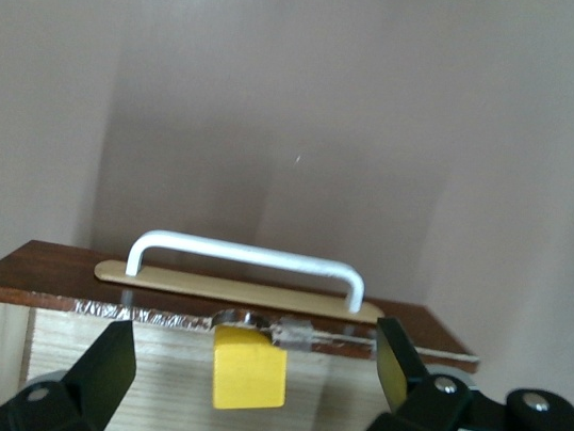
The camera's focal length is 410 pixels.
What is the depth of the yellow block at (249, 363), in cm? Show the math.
Real span ≈ 5.1 cm
Opposite edges: (249, 330), (249, 408)
Span in pixels = 408 - 330 = 78 px
Distance = focal length * real span / span in pixels = 410 * 5.1 / 78 = 26.8 cm
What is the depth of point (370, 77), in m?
0.41
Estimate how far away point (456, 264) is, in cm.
47.2
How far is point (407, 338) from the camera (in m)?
0.13
